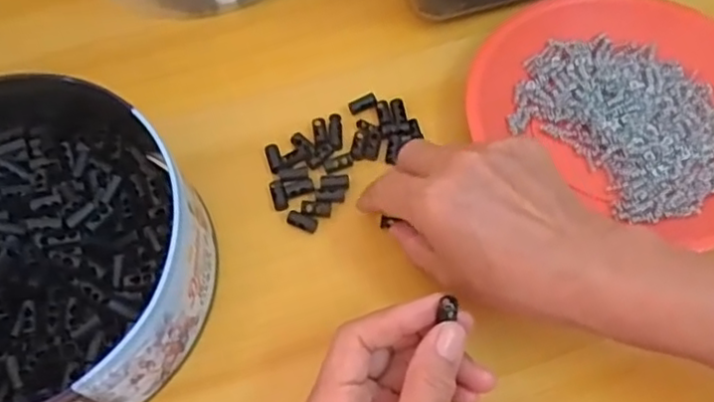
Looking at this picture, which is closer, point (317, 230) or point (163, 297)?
point (163, 297)

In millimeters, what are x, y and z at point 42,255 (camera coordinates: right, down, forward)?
(-170, 29, 360)

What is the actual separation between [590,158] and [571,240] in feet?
0.445

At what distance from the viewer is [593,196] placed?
1.348ft

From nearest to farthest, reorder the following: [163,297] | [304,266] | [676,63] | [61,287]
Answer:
[163,297] < [61,287] < [304,266] < [676,63]

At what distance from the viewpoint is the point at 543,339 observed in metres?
0.348

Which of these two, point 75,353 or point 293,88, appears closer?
point 75,353

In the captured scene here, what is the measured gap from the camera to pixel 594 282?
294mm

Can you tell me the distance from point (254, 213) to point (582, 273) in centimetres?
20.0

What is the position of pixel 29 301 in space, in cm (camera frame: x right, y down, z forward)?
(-17.6, 5.4, 35.7)

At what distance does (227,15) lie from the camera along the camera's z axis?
488 mm

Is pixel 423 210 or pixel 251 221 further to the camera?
pixel 251 221

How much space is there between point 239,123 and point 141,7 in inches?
5.38

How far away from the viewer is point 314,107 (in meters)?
0.444

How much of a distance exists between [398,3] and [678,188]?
225mm

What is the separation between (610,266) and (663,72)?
214 mm

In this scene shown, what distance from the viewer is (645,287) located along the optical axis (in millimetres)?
286

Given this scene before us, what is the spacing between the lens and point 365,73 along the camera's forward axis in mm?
455

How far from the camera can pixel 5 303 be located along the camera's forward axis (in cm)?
36.0

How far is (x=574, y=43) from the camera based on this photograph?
46.0 cm

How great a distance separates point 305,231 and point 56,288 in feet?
0.463

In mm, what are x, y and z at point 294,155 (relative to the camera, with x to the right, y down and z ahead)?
(-40, -29, 427)

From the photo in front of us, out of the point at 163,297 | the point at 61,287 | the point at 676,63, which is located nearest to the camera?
the point at 163,297
